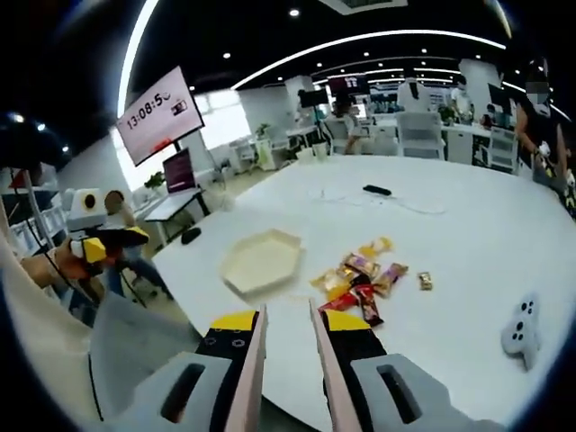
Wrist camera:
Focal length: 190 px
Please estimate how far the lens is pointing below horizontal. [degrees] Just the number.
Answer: 28
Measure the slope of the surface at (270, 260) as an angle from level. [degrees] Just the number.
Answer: 1
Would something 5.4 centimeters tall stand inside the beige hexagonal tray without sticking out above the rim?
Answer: nope
